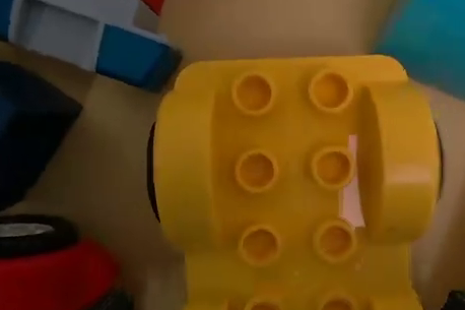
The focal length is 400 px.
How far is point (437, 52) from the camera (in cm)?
9.2
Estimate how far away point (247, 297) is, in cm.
8.1
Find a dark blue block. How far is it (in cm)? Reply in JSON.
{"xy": [11, 120], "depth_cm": 7.6}
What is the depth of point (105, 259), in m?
0.10
